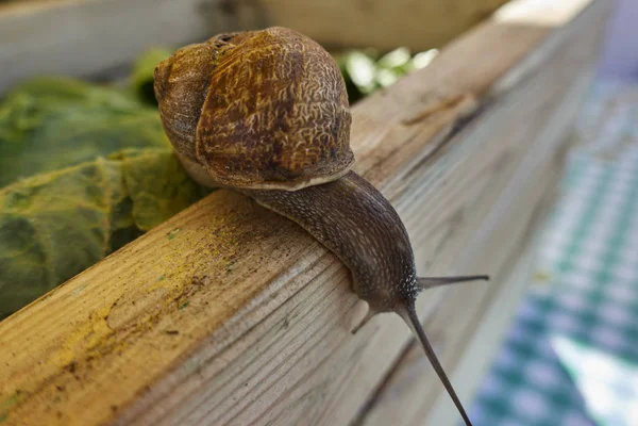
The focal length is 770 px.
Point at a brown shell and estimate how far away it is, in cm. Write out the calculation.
Location: (257, 110)
Opposite edges: (155, 78), (349, 137)
Apparent size = √((349 - 155)² + (137 - 78)²) = 203 px
Real size ≈ 3.3 cm
Depth = focal length · real size / apparent size = 770 · 3.3 / 203 = 12.5 cm
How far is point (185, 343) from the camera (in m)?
0.114
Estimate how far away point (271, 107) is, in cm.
12.2
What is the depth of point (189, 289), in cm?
12.0
